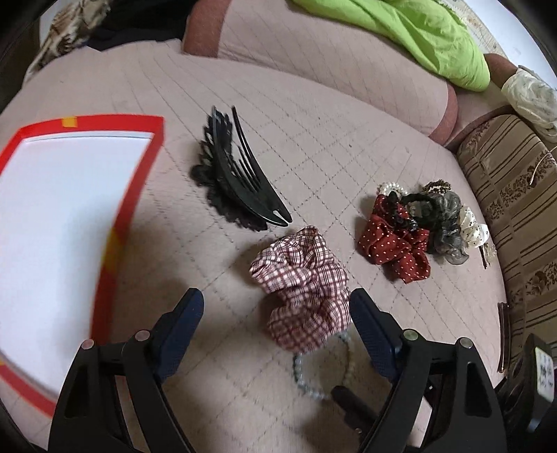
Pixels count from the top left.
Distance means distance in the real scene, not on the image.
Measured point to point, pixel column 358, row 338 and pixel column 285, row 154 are 8 inches apart.
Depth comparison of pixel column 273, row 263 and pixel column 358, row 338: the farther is pixel column 358, row 338.
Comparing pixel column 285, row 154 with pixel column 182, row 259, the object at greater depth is pixel column 285, row 154.
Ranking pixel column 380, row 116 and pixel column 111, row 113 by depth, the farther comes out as pixel column 380, row 116.
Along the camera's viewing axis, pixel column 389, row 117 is 16 inches out.
